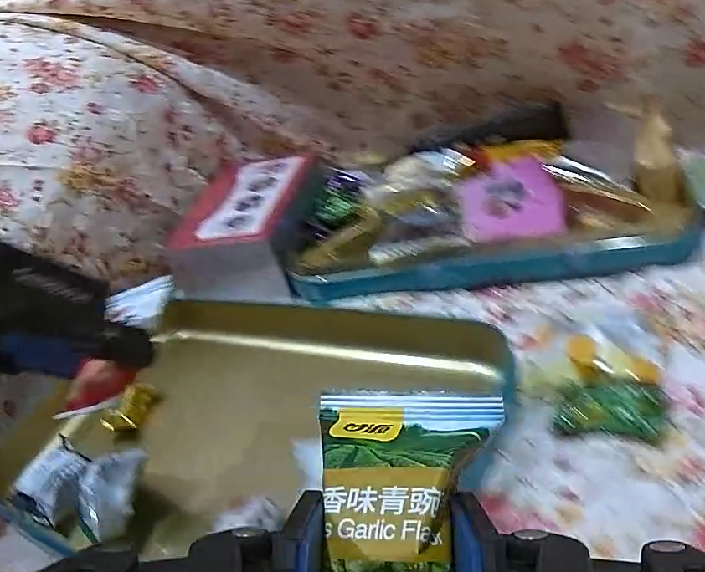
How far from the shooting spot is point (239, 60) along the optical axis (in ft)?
1.855

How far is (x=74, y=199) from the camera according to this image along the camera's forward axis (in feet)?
1.512

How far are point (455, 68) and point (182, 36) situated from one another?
25.8cm

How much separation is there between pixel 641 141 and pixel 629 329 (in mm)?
173

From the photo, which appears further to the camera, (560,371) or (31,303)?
(560,371)

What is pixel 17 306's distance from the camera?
0.628 ft

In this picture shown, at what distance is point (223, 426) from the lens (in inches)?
14.83

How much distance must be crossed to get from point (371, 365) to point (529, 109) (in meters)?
0.278

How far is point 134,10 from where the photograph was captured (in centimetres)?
52.9

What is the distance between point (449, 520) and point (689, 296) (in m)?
0.286

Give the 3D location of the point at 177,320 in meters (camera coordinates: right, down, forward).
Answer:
(-0.139, 0.025, 0.481)

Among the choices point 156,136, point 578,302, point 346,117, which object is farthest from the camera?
point 346,117

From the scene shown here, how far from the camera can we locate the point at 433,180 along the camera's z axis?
46.3 cm

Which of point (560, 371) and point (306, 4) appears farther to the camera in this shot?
point (306, 4)

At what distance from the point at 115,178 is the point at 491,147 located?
0.322m

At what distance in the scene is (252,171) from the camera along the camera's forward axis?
566mm

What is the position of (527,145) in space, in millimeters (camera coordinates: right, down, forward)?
(141, -118, 490)

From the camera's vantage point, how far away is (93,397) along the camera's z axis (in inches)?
10.99

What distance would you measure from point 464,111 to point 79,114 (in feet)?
1.139

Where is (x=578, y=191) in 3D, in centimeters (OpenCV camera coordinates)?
(15.7, -6.9, 41.7)

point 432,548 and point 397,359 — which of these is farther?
point 397,359

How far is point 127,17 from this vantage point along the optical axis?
53.9 centimetres

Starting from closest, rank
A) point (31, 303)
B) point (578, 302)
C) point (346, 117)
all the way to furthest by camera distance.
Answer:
point (31, 303) → point (578, 302) → point (346, 117)
